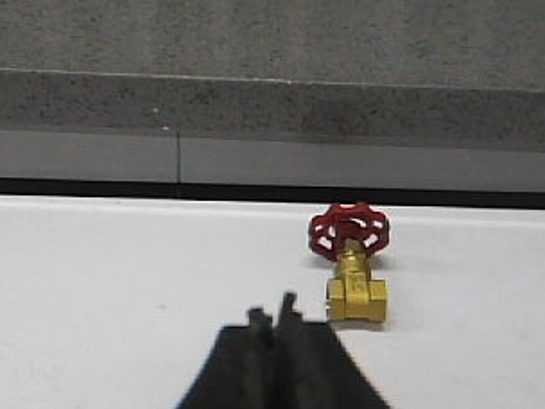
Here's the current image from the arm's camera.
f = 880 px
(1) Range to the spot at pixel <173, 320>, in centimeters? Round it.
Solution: 52cm
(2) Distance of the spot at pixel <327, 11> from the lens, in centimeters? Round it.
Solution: 69cm
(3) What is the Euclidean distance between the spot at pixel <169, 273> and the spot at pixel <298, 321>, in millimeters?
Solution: 440mm
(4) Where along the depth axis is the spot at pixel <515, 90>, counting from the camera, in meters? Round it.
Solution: 0.58m
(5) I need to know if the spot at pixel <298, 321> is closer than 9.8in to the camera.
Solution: yep
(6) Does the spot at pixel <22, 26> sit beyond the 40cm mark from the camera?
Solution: yep
